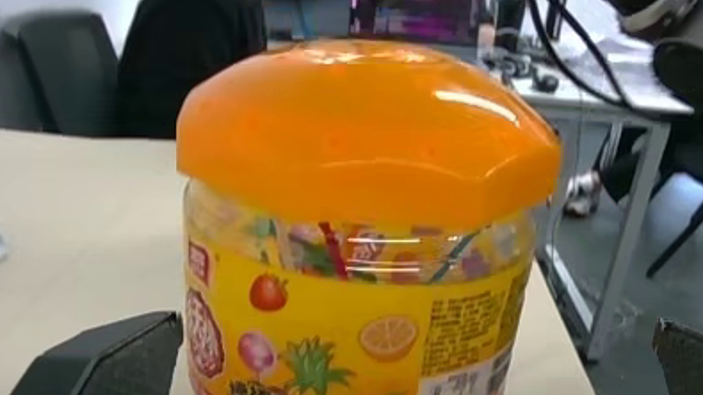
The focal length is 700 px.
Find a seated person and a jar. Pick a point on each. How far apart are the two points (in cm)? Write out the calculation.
Seated person: at (218, 8), depth ≈ 95.5 cm
Jar: at (358, 294), depth ≈ 19.7 cm
Gap across the image ≈ 44.5 cm
Depth gap = 95.5 - 19.7 = 75.8 cm
Total distance = √(gap across the image² + depth gap²) = √(44.5² + 75.8²) = 87.9 cm
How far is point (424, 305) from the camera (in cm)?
20.2
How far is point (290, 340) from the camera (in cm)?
20.9
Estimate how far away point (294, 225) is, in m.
0.19
